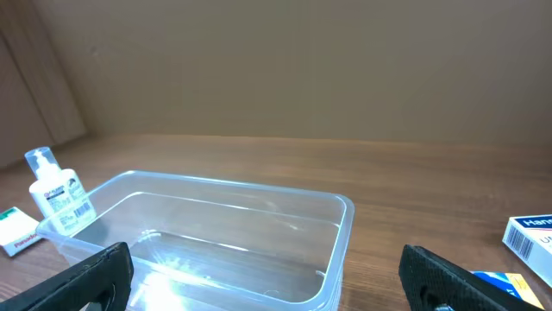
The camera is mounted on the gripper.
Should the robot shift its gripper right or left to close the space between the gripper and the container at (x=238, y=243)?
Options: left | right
left
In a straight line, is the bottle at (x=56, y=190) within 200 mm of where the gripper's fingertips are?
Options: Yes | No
No
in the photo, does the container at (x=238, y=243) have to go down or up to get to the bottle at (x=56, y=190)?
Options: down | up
up
